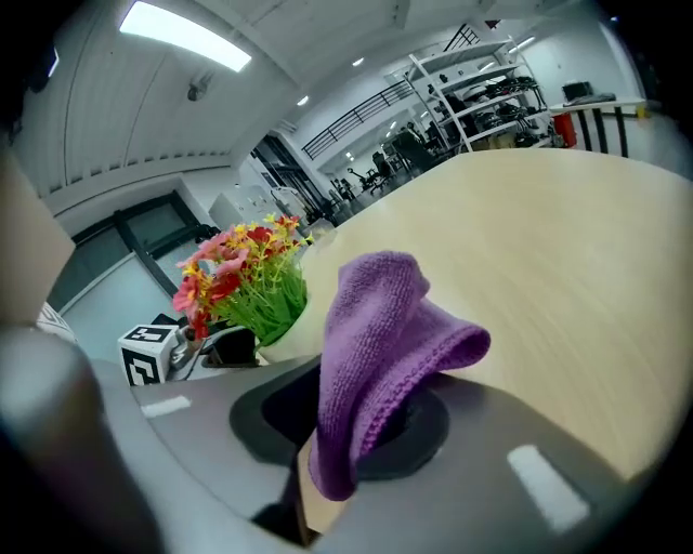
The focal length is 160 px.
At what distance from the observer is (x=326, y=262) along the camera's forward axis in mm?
579

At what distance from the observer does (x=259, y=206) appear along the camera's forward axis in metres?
2.153

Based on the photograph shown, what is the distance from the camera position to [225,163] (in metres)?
2.354

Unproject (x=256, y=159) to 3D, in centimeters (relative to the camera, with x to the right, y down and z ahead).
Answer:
(-220.1, -289.1, 339.6)

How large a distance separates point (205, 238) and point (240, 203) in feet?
2.673

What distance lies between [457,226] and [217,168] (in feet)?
11.903

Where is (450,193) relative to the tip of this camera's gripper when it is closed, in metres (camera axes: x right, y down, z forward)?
(0.313, -0.278, 0.279)

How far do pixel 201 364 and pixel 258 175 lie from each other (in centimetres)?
427.8

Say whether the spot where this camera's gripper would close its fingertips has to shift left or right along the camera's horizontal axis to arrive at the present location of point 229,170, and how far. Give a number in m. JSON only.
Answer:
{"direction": "left", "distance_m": 2.171}

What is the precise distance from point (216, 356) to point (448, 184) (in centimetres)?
68.9

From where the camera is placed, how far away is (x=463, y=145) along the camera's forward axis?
1670 millimetres

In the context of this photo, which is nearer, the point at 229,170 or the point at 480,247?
the point at 480,247

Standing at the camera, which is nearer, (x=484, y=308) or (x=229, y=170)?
(x=484, y=308)

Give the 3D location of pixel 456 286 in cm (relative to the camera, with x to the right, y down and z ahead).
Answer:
(15.2, 1.8, 19.3)

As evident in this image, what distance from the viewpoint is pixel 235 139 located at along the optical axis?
7.014ft

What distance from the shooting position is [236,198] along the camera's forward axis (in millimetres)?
1800

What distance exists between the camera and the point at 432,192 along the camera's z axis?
465 millimetres

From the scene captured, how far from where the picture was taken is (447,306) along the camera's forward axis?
18.3cm

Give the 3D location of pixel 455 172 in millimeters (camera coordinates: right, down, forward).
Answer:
(411, -366, 472)

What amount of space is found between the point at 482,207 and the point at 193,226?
9.725 feet

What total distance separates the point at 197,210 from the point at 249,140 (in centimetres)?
166.3

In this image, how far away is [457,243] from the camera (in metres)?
0.244

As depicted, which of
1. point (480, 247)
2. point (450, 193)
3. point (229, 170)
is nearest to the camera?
point (480, 247)

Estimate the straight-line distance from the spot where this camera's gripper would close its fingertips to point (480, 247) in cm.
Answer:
25.5

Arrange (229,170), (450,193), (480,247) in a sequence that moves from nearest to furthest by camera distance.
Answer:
1. (480,247)
2. (450,193)
3. (229,170)

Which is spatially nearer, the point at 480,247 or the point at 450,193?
the point at 480,247
